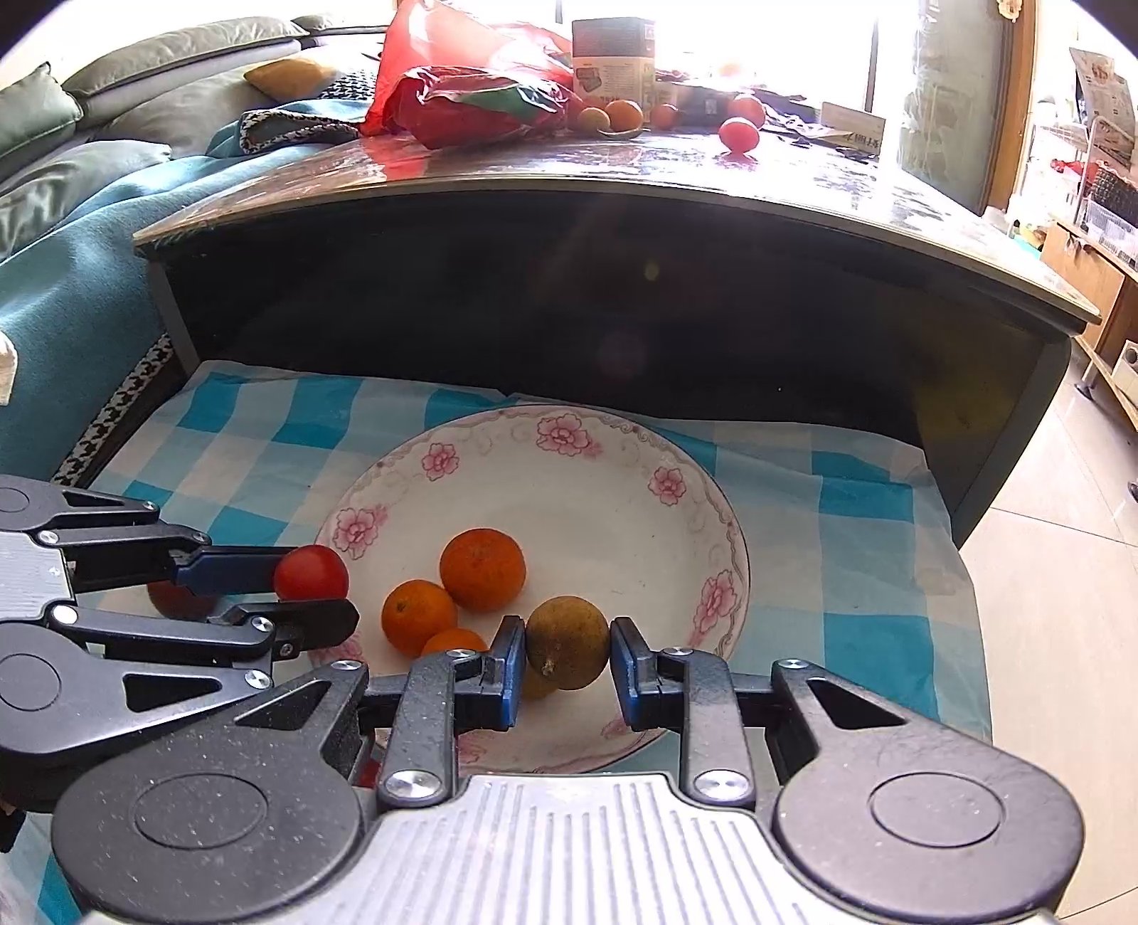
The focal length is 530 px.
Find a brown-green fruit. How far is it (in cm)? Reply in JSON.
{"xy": [568, 641], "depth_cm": 13.2}
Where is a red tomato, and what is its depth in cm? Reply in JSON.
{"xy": [312, 573], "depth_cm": 16.9}
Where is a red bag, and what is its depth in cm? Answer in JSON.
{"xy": [461, 79], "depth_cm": 25.8}
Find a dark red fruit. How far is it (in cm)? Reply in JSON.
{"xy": [177, 603], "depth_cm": 20.3}
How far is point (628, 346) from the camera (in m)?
0.27
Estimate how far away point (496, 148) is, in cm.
27.7
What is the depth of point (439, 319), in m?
0.28
